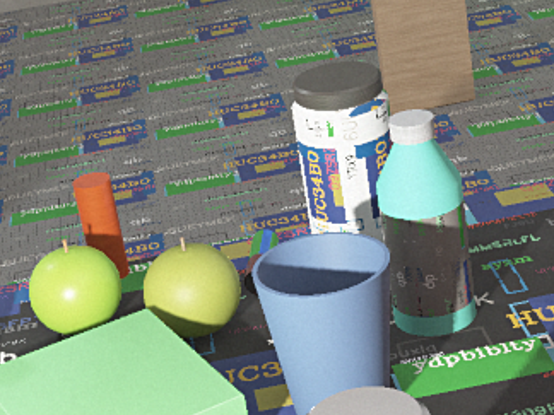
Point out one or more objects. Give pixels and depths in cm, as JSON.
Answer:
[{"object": "cylinder", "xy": [101, 217], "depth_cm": 117.3}, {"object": "jar", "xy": [342, 144], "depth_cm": 109.9}, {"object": "bottle", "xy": [424, 231], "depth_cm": 101.2}]

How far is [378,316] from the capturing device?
3.025ft

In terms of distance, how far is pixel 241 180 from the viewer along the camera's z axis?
2868 millimetres

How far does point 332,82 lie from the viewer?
110.4 cm

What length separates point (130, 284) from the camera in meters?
1.188

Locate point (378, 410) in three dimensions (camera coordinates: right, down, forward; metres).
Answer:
(0.051, 0.101, 0.749)

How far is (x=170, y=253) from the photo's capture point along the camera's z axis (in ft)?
3.540

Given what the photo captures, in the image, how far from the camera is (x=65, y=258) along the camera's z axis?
1.101 metres

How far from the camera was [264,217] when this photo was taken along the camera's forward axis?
269.9 cm

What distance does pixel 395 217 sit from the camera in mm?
1015

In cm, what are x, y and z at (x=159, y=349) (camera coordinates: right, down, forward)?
(-7.8, 9.4, 99.8)
